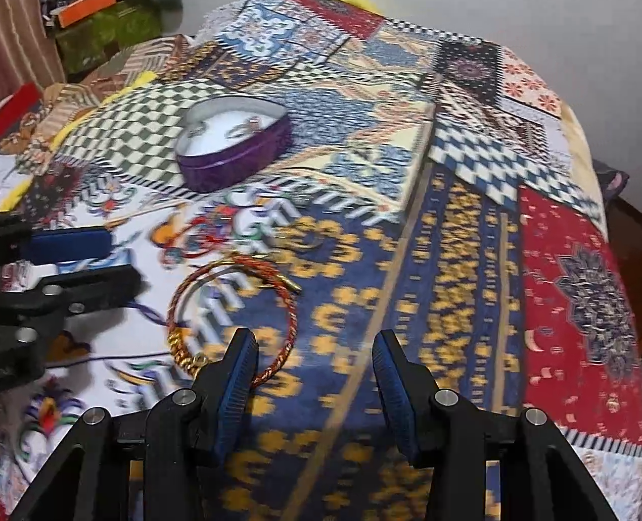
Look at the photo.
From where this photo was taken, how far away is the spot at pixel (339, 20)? around 0.513 m
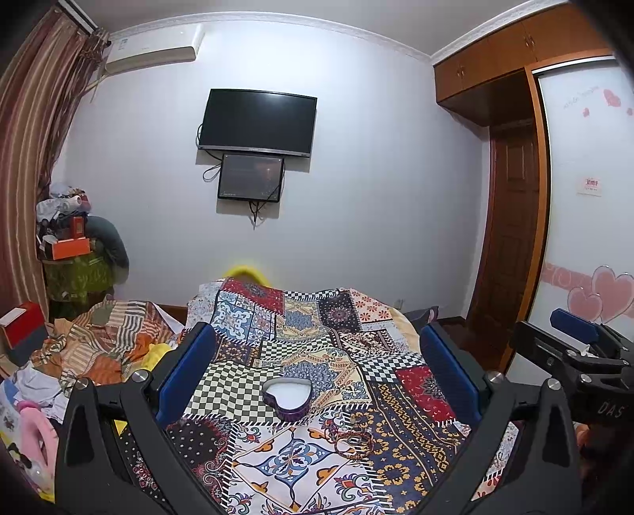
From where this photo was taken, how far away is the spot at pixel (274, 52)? around 1.298 m
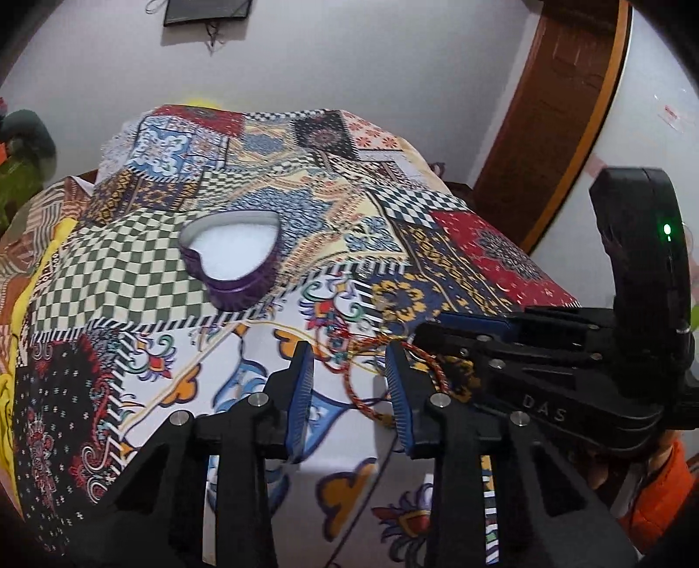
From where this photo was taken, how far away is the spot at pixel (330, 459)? around 0.101 m
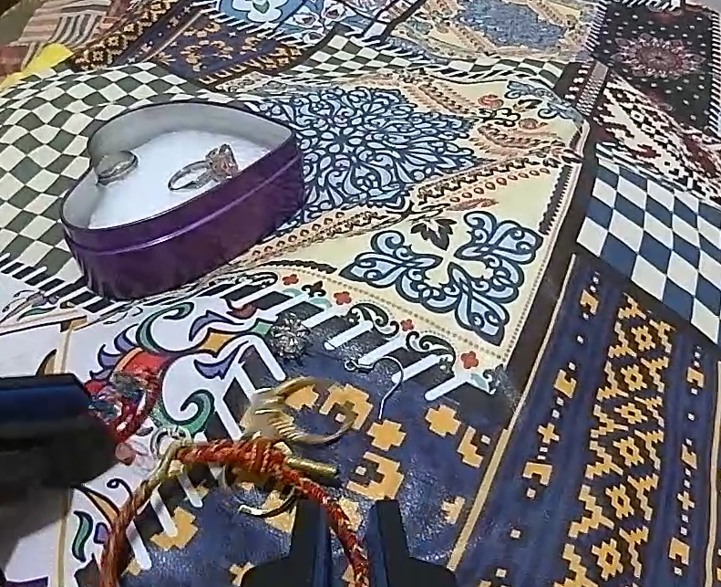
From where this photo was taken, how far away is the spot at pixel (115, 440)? around 0.126 m
